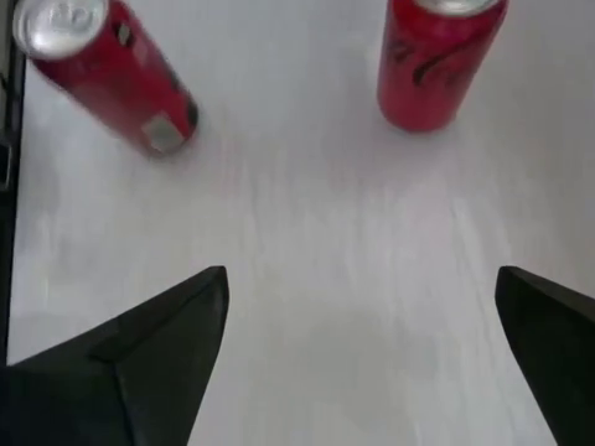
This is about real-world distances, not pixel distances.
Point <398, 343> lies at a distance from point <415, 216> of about 9.4 cm.
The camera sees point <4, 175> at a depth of 34.3 cm.
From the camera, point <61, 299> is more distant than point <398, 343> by 4.8 cm.
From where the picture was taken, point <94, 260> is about 33.1 cm away.
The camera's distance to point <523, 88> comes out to 31.3 cm.
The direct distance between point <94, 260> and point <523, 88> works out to 36.9 cm.
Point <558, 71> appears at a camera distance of 31.2 cm.
